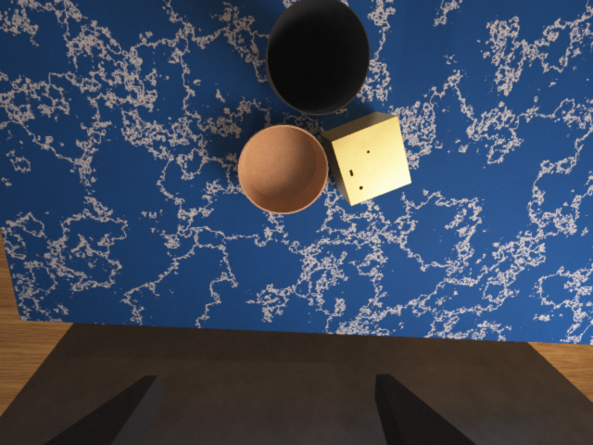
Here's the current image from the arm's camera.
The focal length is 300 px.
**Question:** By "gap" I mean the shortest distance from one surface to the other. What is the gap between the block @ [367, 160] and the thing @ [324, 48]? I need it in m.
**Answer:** 0.046 m

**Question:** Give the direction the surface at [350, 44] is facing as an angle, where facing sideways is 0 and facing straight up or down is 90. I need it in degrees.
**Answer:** 1°

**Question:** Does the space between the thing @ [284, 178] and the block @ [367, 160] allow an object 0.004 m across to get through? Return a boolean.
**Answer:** true

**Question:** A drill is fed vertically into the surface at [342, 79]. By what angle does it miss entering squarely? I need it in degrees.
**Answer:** 88°

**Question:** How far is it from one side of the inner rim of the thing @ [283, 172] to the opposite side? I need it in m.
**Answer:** 0.119 m

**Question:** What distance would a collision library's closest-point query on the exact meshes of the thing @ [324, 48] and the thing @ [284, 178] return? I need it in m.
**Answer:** 0.024 m

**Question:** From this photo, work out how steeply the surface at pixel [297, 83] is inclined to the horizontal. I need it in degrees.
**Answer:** 0°

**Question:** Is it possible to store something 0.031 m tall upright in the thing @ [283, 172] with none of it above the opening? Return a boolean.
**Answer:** true

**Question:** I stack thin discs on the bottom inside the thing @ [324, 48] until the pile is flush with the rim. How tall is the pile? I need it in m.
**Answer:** 0.157 m

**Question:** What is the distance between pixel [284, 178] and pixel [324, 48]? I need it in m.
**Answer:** 0.183 m

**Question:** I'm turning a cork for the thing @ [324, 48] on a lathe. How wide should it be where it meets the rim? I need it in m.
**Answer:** 0.092 m

